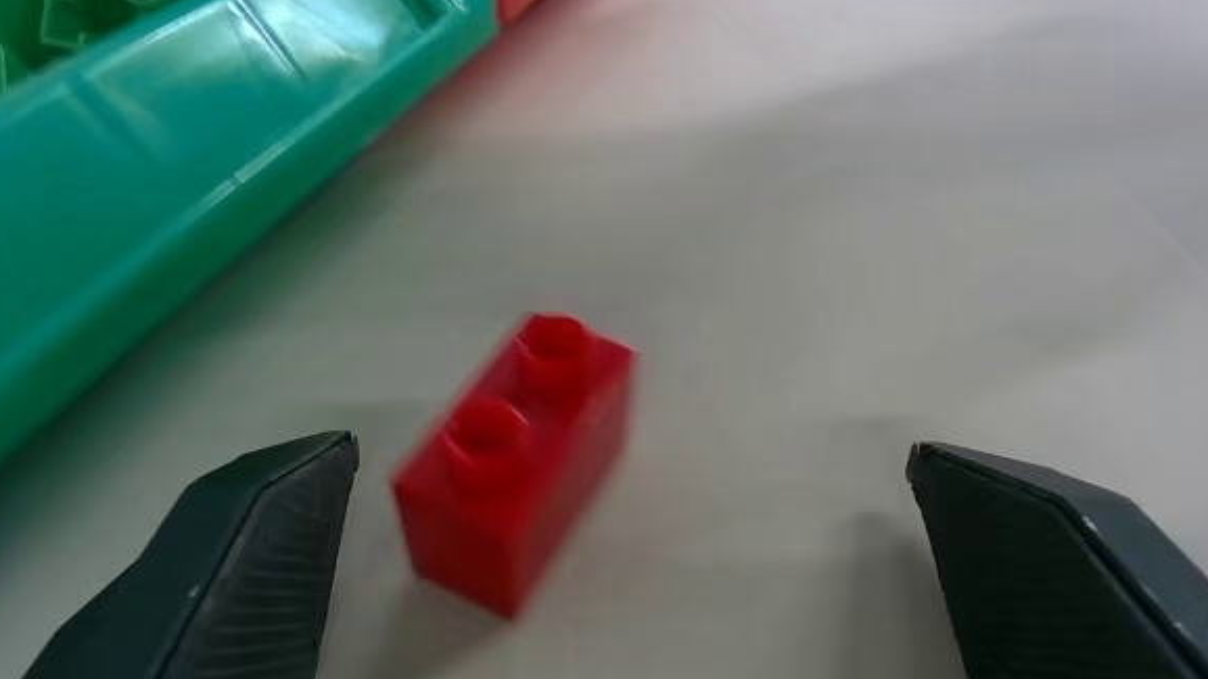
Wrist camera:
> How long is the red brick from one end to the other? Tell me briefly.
Best guess, 4.0 centimeters.
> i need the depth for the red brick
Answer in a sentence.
Its depth is about 9.6 centimeters.
